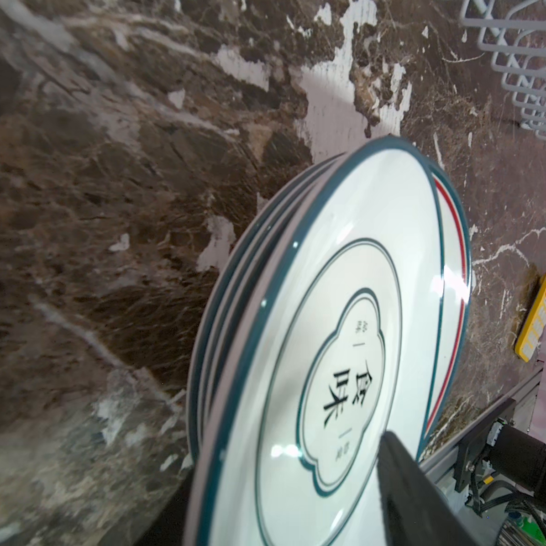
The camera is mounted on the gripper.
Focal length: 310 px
Q1. How much left-right adjustment before the fingers are lined up with the round white plate located at [329, 375]? Roughly is fine.
A1. 1cm right.

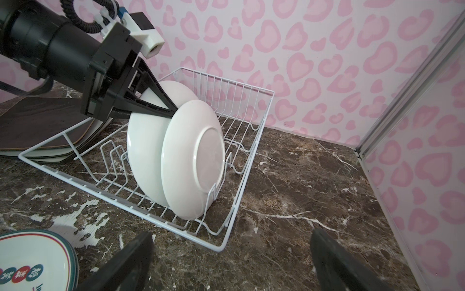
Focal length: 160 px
Q2. How much left-right adjustment before the fingers are lined up with the round white plate located at [192, 152]? Roughly is fine.
A2. 5cm left.

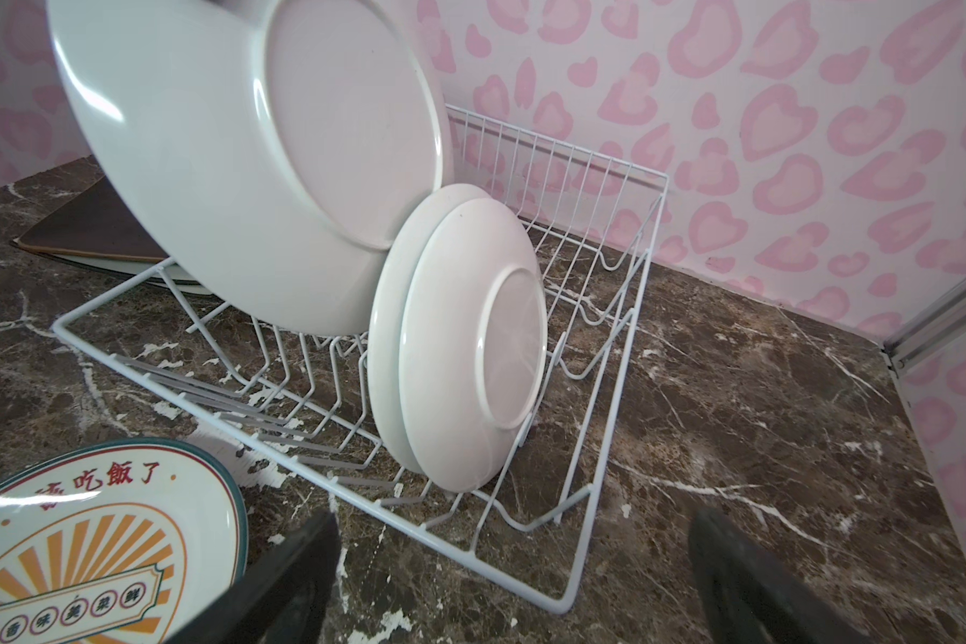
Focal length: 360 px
Q3. How much left-right adjustment before the fingers are lined up with the round white plate located at [474, 323]? Roughly is fine.
A3. 2cm left.

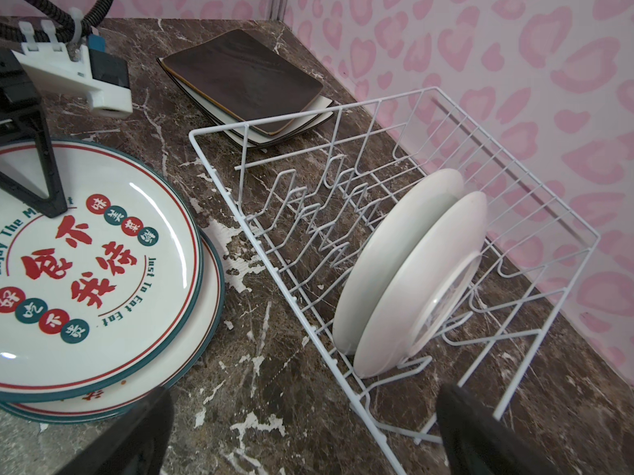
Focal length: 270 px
Q4. How much left-right adjustment before the fingers are lined up with the dish rack located at [332, 193]? Roughly is fine.
A4. 5cm right.

